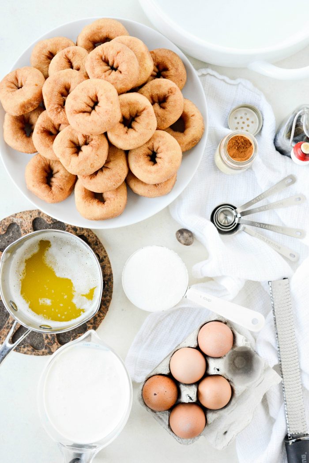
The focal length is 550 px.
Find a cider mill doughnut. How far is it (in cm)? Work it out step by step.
Position in the image: (133, 122)
Endpoints: (124, 149), (142, 95)
Span in the image = √((142 − 124)² + (149 − 95)²) = 57 px
Actual span ≈ 6.0 cm
Distance from the camera = focal length × actual span ÷ span in the image = 550 × 6.0 ÷ 57 = 57.9 cm
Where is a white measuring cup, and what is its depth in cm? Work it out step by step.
Position in the image: (171, 286)
Endpoints: (125, 265), (262, 325)
Span in the image = √((262 − 125)² + (325 − 265)²) = 150 px
Actual span ≈ 19.0 cm
Distance from the camera = focal length × actual span ÷ span in the image = 550 × 19.0 ÷ 150 = 69.7 cm
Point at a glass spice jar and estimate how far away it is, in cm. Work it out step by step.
Position in the image: (232, 161)
Endpoints: (220, 170), (253, 135)
Span in the image = √((253 − 220)² + (170 − 135)²) = 48 px
Actual span ≈ 5.8 cm
Distance from the camera = focal length × actual span ÷ span in the image = 550 × 5.8 ÷ 48 = 66.5 cm
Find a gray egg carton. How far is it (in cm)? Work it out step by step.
Position in the image: (239, 379)
Endpoints: (167, 431), (260, 357)
Span in the image = √((260 − 167)² + (431 − 357)²) = 119 px
Actual span ≈ 14.1 cm
Distance from the camera = focal length × actual span ÷ span in the image = 550 × 14.1 ÷ 119 = 65.2 cm
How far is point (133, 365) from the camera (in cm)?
70.5
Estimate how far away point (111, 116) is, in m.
0.559
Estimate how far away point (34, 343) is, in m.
0.708
